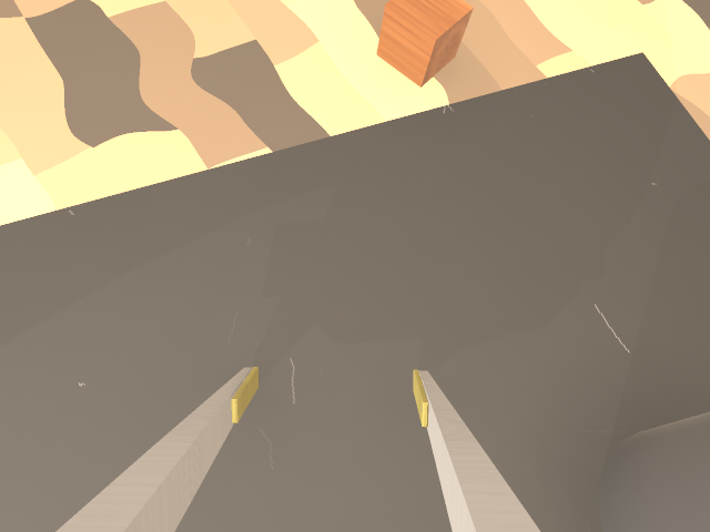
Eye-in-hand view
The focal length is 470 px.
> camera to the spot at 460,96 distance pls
22.5 cm.
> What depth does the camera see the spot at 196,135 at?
20.3 cm.
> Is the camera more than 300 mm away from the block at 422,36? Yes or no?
No.
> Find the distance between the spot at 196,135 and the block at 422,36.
10.6 cm.
